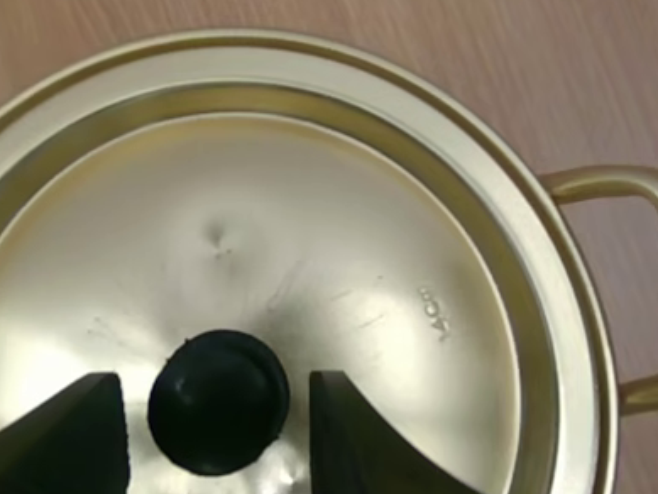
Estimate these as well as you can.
Operator: The point at (285, 295) — depth? No need to be exact.
Robot: 150 millimetres
Operator: Looking at this photo, would you say the point at (577, 214) is nearer to the camera than the point at (330, 227)?
Robot: no
Operator: I'm trying to figure out if the point at (621, 273) or the point at (491, 384) is closer to the camera. Which?
Robot: the point at (491, 384)
